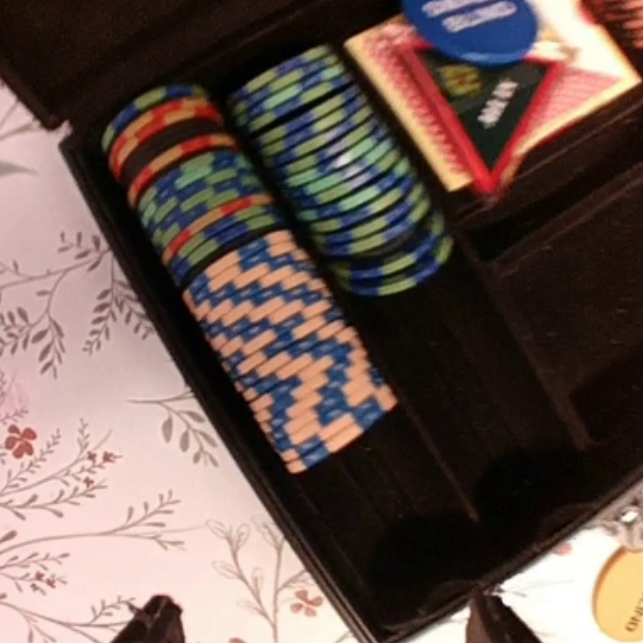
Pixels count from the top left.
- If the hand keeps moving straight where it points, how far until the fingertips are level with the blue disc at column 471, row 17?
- approx. 0.14 m
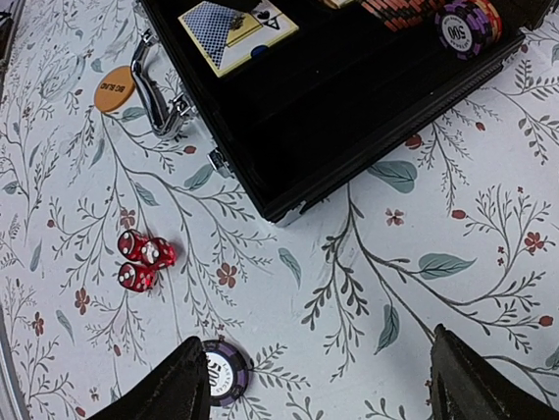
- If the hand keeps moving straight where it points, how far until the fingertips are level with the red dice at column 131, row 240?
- approx. 0.09 m
